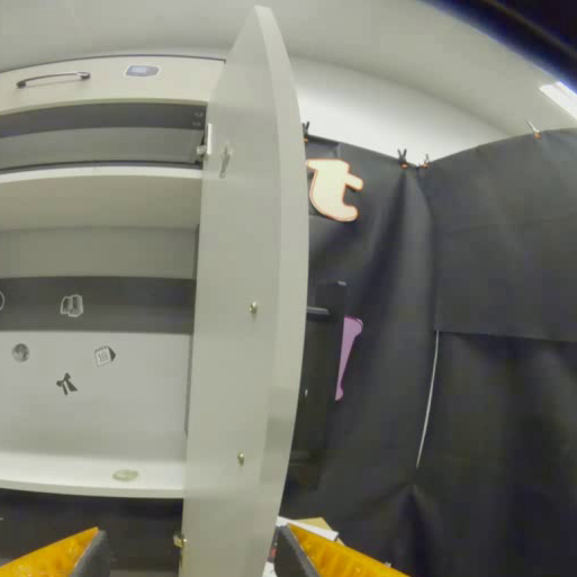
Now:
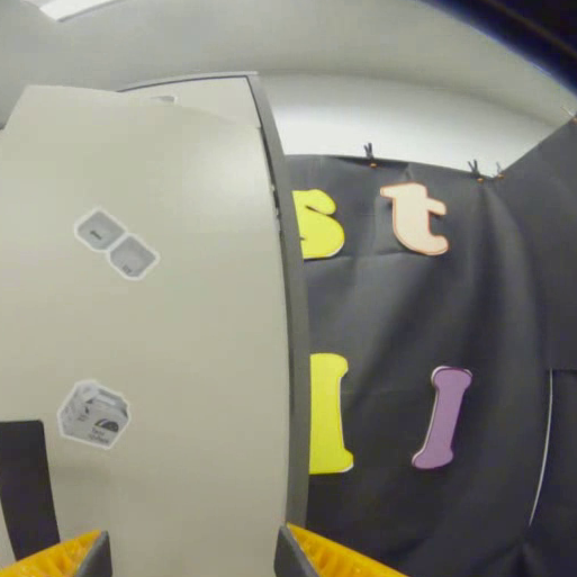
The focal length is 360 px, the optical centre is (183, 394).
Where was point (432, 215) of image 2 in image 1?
[348, 188]
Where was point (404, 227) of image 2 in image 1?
[320, 195]
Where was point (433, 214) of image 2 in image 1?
[350, 187]
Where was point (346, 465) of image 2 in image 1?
hidden
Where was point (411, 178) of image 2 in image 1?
[337, 155]
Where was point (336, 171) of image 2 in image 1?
hidden
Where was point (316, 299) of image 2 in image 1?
hidden
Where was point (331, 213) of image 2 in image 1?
hidden
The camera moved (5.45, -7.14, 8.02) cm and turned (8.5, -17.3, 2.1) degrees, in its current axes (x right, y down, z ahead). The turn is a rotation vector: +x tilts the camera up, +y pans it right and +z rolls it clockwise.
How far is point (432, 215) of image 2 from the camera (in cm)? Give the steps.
In image 1: (348, 188)
Lens distortion: too large to triangulate
Estimated depth: about 70.7 cm
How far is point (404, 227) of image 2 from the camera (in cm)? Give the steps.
In image 1: (320, 195)
Lens distortion: too large to triangulate
Estimated depth: about 73.3 cm
